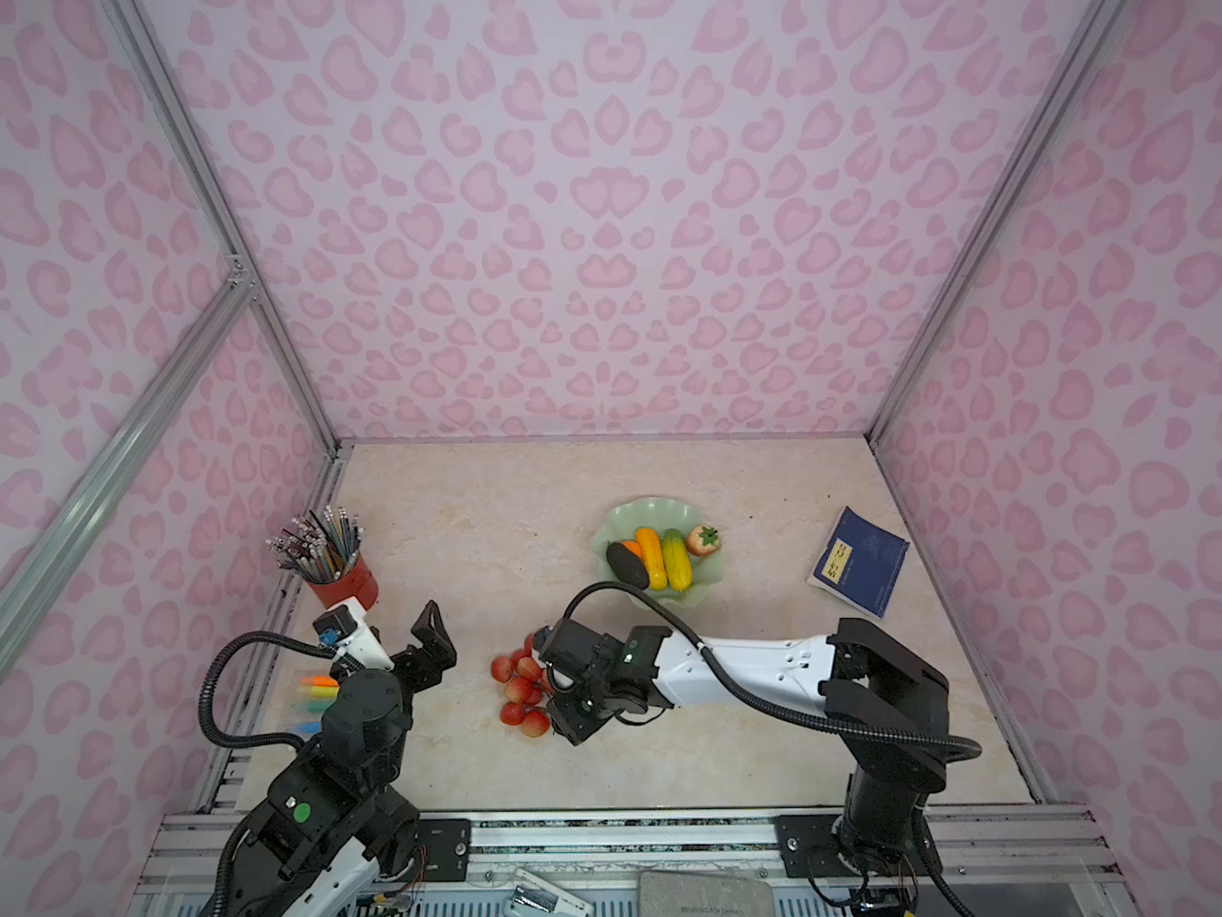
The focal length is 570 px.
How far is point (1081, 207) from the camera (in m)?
0.763
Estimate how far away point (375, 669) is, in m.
0.556
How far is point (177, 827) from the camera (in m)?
0.784
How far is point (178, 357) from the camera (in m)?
0.792
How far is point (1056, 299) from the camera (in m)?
0.817
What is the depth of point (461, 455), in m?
1.221
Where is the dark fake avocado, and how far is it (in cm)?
(620, 558), 99.0 cm
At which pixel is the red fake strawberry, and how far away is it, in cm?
(703, 539), 96.4 cm
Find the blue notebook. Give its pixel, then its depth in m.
(861, 560), 1.025 m
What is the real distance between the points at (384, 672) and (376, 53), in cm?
78.4
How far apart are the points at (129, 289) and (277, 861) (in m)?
0.703
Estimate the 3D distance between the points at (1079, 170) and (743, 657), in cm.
81.8
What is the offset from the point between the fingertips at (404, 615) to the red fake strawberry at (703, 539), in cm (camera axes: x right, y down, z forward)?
43.8, -7.7, 22.8
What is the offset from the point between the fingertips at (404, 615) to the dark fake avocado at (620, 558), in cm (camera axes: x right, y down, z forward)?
29.9, -4.3, 25.4
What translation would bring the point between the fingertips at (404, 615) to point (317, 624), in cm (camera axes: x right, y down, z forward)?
-5.1, -2.1, -13.6
